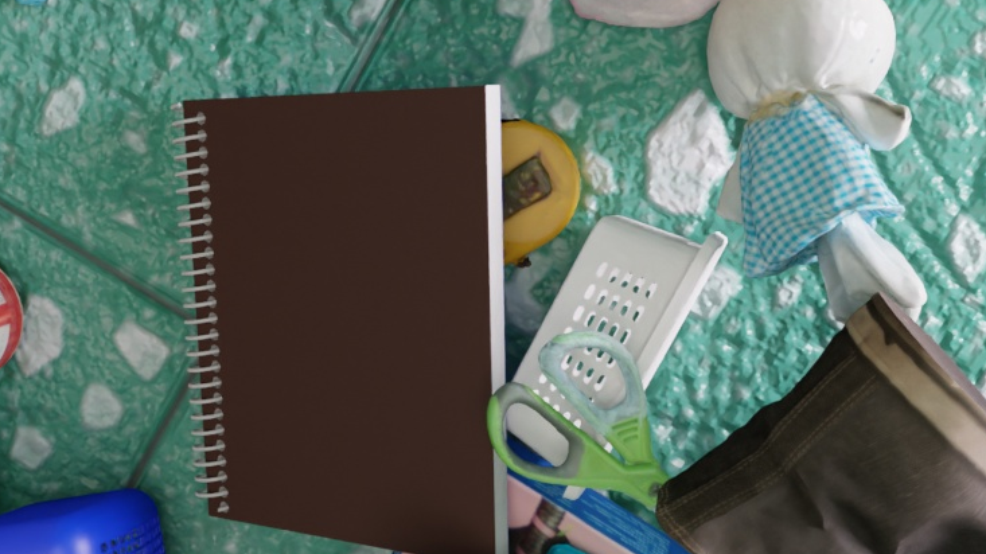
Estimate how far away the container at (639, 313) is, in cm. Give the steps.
Opposite edges: (666, 230), (541, 457)
True size ≈ 11.7 cm
Apparent size = sqrt((666 - 541)^2 + (457 - 230)^2) = 259 px
Focal length ≈ 1230 px
Depth = focal length * true size / apparent size = 1230 * 11.7 / 259 = 55.6 cm
